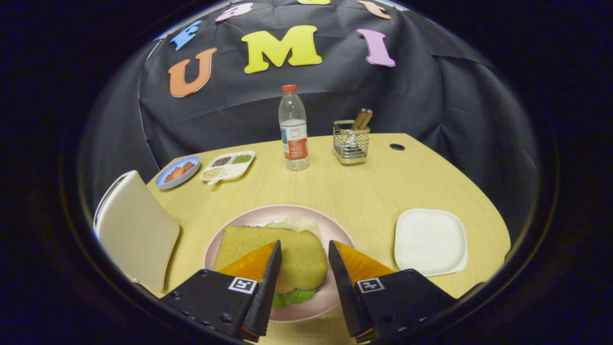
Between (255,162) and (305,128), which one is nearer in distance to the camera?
(305,128)

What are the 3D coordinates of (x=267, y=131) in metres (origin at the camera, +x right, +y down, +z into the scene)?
(-0.204, -0.240, 0.689)

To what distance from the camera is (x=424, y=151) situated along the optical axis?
1.492ft

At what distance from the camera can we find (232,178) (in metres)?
0.369

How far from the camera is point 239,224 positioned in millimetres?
220

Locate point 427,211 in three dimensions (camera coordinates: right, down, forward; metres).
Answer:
(0.220, 0.078, 0.220)

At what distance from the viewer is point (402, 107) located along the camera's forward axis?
25.03 inches

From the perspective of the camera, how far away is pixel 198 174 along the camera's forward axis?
42.6cm

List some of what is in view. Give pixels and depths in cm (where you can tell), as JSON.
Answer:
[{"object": "wire holder", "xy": [351, 142]}, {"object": "bottle", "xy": [293, 128], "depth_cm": 32.8}, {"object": "bread", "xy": [292, 249], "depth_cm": 15.3}, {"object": "table", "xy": [364, 191], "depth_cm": 30.8}, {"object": "plate", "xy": [330, 229], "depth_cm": 20.2}, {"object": "booth wall", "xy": [239, 115], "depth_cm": 61.8}]

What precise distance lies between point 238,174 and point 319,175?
215 mm

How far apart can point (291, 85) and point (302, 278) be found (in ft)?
1.245

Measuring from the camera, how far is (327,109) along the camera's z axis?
0.662m

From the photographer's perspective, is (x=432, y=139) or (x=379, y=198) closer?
(x=379, y=198)

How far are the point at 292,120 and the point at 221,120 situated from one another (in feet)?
1.704

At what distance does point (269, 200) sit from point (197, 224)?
0.566 ft

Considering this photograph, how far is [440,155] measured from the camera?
2.188 feet

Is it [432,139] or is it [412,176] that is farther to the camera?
[432,139]

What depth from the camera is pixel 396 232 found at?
194 mm
